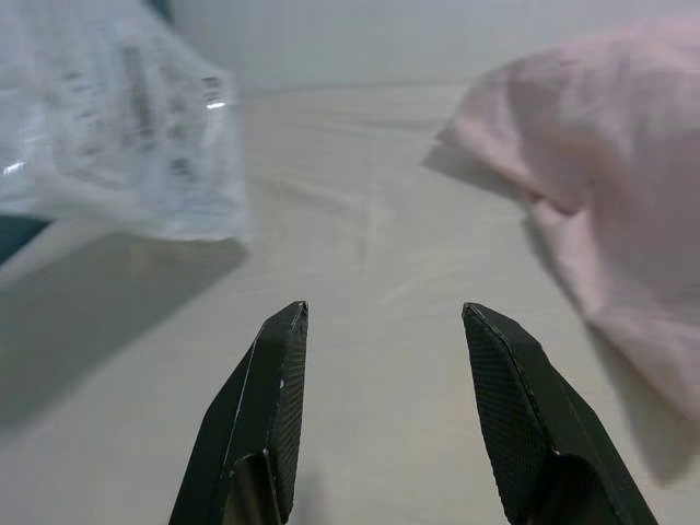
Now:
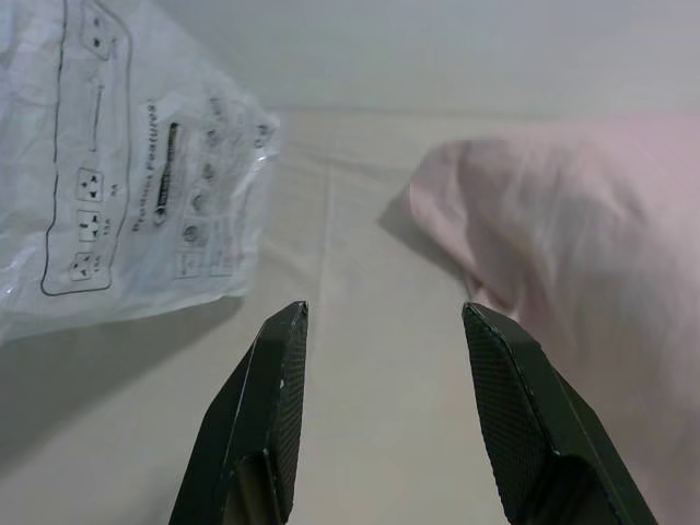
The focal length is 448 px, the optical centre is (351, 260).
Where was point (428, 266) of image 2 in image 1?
[479, 193]
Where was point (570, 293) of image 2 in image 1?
[648, 169]
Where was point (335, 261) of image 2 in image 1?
[380, 195]
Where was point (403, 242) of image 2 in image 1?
[450, 176]
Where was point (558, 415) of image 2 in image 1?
on the gripper
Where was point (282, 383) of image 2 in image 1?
on the gripper
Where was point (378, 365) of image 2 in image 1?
[435, 274]
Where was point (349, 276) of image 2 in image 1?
[396, 205]
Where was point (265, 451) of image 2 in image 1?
on the gripper
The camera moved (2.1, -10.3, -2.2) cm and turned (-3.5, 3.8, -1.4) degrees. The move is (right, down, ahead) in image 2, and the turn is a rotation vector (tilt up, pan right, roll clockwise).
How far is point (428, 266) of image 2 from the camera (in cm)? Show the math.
Same point in image 1: (479, 193)
Lens distortion: small
Corrected for the turn = (479, 193) rotated by (3.5, -3.8, 1.4) degrees = (451, 169)
Shift in y = 169 - 266 = -97 px
Pixels from centre = 169 - 260 = -91 px
Depth = (focal length × move down - pixels from centre × move ahead) / shift = (448 × (-10.3) - (-91) × (-2.2)) / (-97) = (-4614.4 - 200.2) / (-97) = -4814.6 / (-97) = 49.6 cm
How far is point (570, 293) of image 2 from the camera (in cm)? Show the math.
Same point in image 1: (648, 169)
Lens distortion: small
Corrected for the turn = (648, 169) rotated by (3.5, -3.8, 1.4) degrees = (613, 151)
Shift in y = 151 - 293 = -142 px
Pixels from centre = 151 - 260 = -109 px
Depth = (focal length × move down - pixels from centre × move ahead) / shift = (448 × (-10.3) - (-109) × (-2.2)) / (-142) = (-4614.4 - 239.8) / (-142) = -4854.2 / (-142) = 34.2 cm
